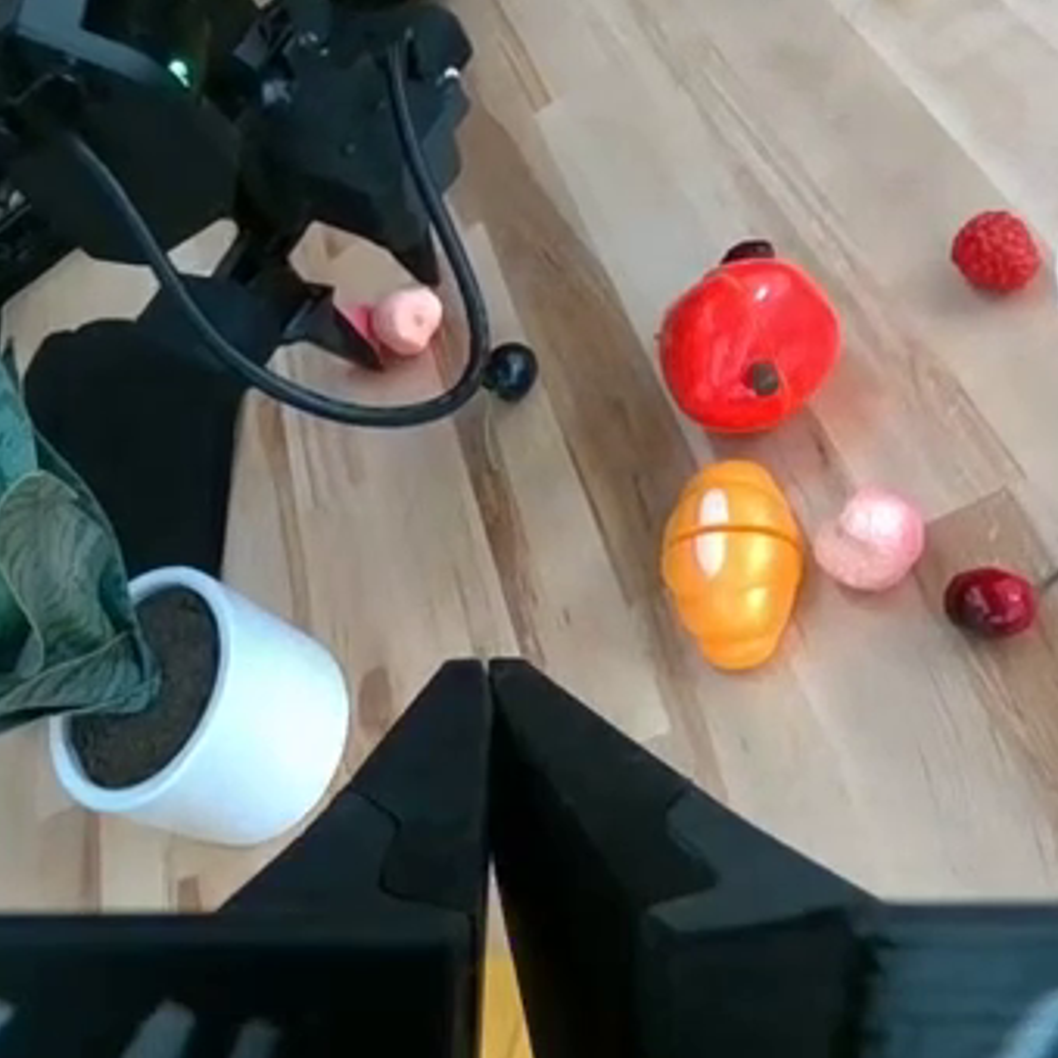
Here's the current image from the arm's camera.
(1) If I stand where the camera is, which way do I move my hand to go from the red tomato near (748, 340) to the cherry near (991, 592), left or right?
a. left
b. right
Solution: b. right
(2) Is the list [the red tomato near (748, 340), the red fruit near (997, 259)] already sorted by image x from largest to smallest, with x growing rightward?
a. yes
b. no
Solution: b. no
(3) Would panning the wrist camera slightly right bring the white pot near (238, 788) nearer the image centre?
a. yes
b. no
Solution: b. no
